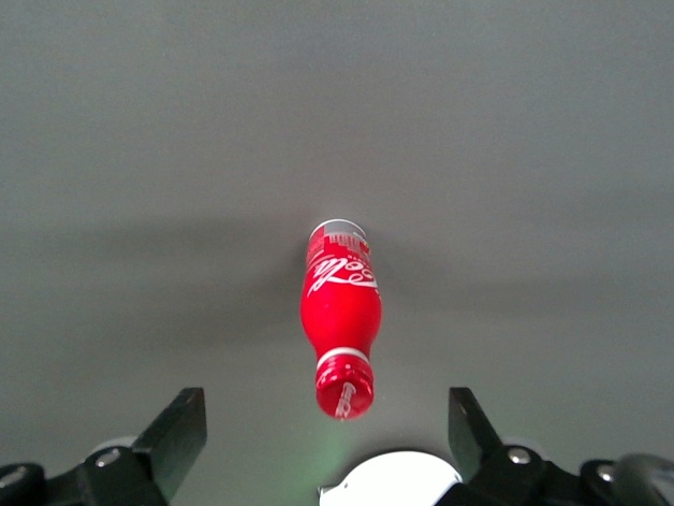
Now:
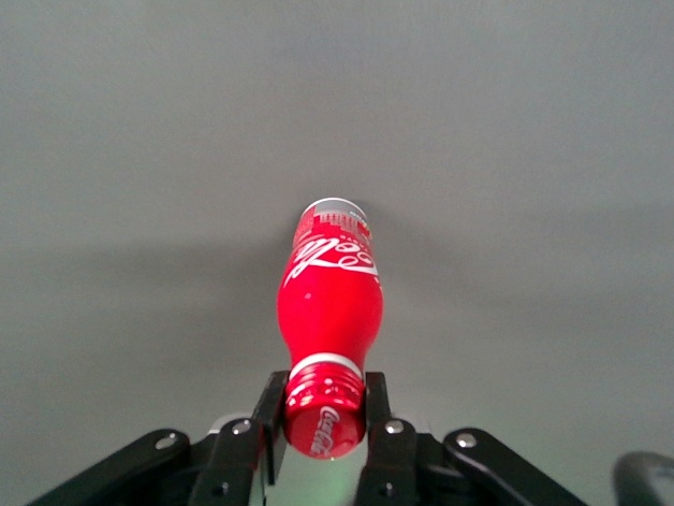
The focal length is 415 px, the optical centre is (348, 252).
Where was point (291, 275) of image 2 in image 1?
[312, 288]
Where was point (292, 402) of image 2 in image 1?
[323, 381]
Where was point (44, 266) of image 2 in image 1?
[97, 271]
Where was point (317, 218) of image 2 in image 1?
[327, 238]
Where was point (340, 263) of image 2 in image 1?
[350, 280]
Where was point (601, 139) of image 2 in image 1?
[561, 171]
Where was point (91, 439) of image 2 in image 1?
[130, 416]
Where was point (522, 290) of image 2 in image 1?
[496, 293]
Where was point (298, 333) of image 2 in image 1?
[321, 333]
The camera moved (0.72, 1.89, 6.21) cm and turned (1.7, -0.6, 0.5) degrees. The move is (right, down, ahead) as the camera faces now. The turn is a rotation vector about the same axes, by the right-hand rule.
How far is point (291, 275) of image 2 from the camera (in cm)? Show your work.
Same point in image 1: (312, 288)
Lens distortion: small
Corrected for the turn = (312, 288) rotated by (-1.7, 0.6, -0.5) degrees = (317, 301)
Shift in x = 317 - 291 = 26 px
Pixels from centre = 317 - 348 = -31 px
Depth = (focal length × move right - pixels from centre × move ahead) / shift = (415 × 0.72 - (-31) × 6.21) / 26 = (298.8 - (-192.51)) / 26 = 491.31 / 26 = 18.9 cm
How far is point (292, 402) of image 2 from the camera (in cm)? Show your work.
Same point in image 1: (323, 381)
Lens distortion: small
Corrected for the turn = (323, 381) rotated by (-1.7, 0.6, -0.5) degrees = (328, 395)
Shift in x = 328 - 292 = 36 px
Pixels from centre = 328 - 348 = -20 px
Depth = (focal length × move right - pixels from centre × move ahead) / shift = (415 × 0.72 - (-20) × 6.21) / 36 = (298.8 - (-124.2)) / 36 = 423 / 36 = 11.8 cm
